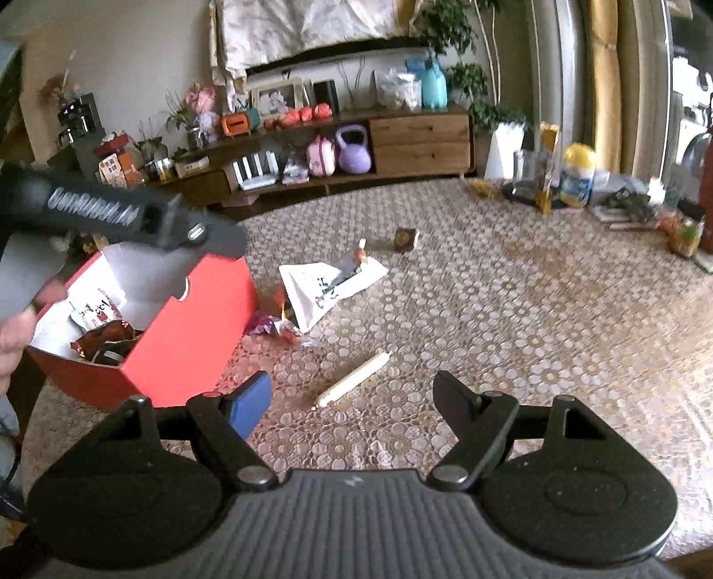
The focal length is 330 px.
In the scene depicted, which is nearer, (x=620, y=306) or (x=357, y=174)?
(x=620, y=306)

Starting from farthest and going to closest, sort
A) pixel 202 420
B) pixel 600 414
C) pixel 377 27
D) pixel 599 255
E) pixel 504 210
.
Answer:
1. pixel 377 27
2. pixel 504 210
3. pixel 599 255
4. pixel 600 414
5. pixel 202 420

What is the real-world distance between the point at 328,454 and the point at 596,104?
1.734 metres

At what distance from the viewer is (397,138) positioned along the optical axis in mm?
1509

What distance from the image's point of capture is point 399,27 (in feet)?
4.266

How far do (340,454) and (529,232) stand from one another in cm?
41.1

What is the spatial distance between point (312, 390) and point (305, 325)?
0.081m

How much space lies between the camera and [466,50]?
1.311 metres

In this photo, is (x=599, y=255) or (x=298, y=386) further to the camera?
(x=599, y=255)

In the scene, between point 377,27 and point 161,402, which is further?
point 377,27

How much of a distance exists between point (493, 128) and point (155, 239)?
1.691 m

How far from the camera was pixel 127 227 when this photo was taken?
0.088 meters

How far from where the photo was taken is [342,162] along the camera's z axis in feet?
5.420

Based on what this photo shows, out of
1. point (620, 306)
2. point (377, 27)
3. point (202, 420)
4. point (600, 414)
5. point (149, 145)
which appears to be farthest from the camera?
point (149, 145)

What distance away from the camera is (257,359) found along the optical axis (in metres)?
0.338

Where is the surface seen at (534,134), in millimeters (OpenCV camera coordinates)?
(985, -882, 1450)

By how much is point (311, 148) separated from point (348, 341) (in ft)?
5.033

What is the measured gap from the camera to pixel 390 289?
0.395 metres

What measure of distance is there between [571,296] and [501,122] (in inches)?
55.85

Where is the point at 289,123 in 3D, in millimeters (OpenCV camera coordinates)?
(-334, -920, 1574)

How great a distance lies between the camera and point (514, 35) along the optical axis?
46.41 inches

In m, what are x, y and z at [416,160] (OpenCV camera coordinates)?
(0.326, -0.697, 1.571)

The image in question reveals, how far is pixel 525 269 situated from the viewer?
1.259 feet
